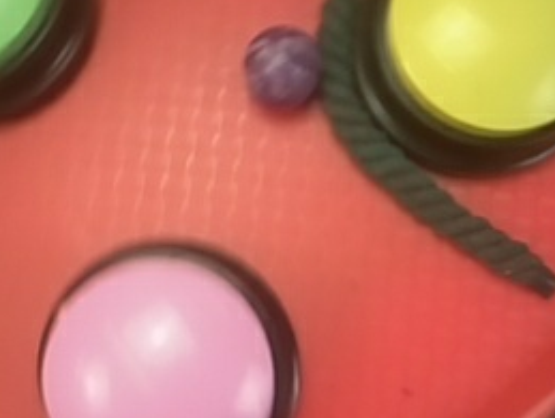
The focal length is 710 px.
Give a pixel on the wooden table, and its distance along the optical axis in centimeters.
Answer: I can't tell, because I don't see any wooden table.
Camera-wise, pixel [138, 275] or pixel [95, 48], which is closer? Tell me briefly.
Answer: Pixel [138, 275] is closest.
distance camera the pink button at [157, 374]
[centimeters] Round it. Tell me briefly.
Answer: 21 centimetres from the camera.
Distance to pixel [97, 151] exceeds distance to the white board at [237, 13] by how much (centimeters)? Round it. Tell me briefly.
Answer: There isn't a white board in this view.
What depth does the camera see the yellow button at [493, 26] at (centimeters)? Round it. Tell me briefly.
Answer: The camera is 22 centimetres from the yellow button at [493, 26].
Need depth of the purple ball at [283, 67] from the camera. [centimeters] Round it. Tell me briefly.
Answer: Maybe 24 centimetres.
